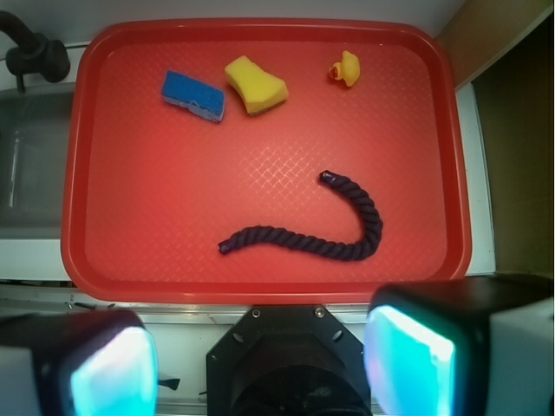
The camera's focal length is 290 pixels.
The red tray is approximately 40.9 centimetres in width.
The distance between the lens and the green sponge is 27.1 centimetres.
